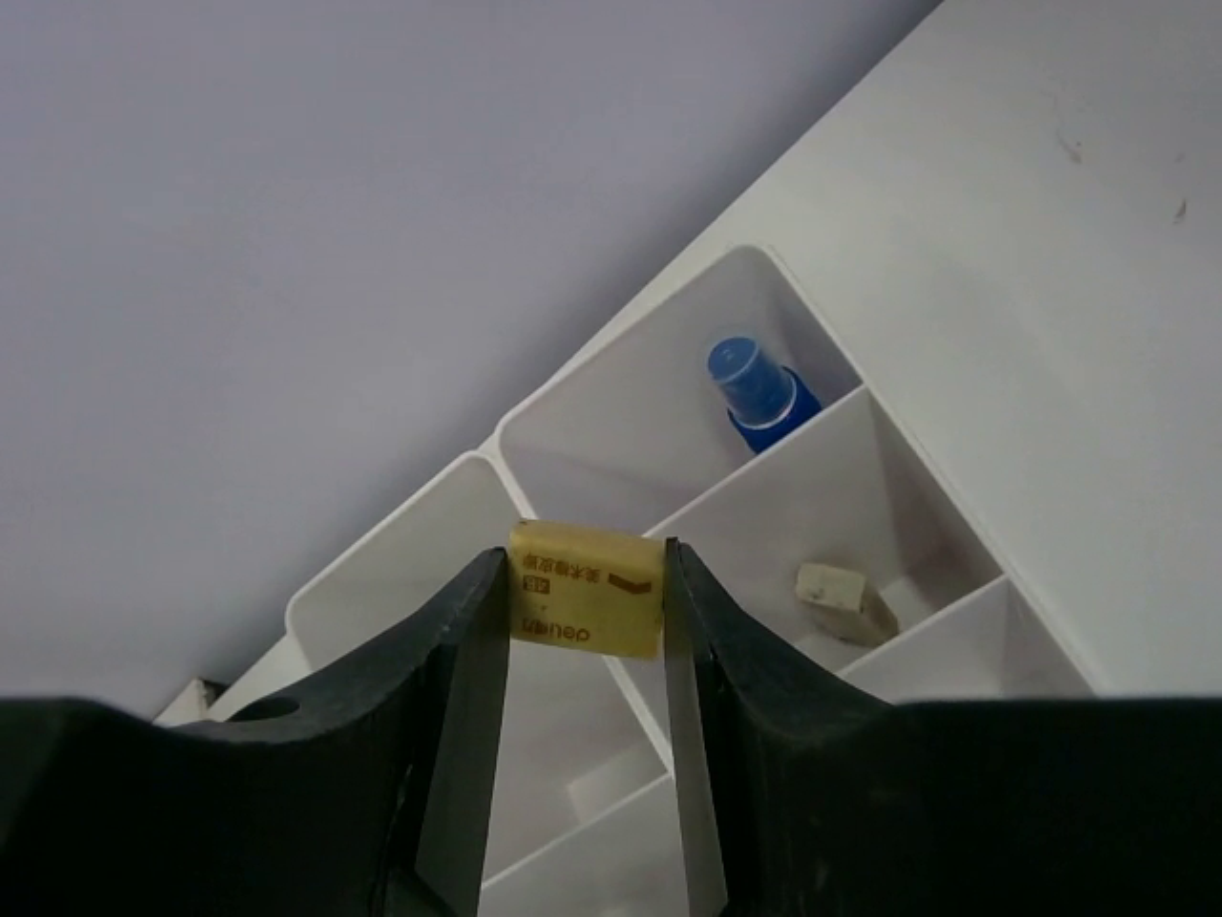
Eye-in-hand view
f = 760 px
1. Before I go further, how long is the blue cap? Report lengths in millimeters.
~25 mm
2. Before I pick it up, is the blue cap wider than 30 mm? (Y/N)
N
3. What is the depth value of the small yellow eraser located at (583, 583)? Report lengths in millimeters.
~143 mm
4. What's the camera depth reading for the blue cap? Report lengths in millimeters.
~186 mm
